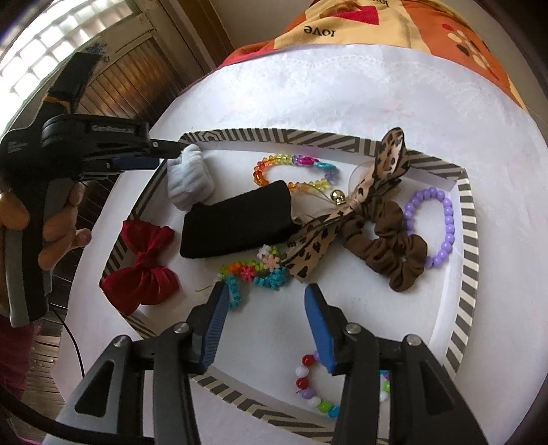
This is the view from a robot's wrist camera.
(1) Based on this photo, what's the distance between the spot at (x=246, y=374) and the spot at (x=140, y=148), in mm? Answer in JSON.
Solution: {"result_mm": 203}
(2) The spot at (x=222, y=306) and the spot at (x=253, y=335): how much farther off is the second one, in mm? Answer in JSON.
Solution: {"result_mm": 49}
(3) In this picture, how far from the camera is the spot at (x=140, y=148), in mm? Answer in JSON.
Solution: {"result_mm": 141}
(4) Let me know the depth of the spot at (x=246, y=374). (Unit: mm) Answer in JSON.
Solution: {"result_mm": 140}
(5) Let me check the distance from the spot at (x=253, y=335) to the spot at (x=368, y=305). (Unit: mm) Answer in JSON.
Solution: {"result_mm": 92}
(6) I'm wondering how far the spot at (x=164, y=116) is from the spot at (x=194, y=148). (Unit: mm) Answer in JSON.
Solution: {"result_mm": 238}
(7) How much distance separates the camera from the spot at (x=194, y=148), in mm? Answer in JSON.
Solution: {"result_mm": 227}
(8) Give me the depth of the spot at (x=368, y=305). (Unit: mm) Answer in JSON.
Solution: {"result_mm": 136}
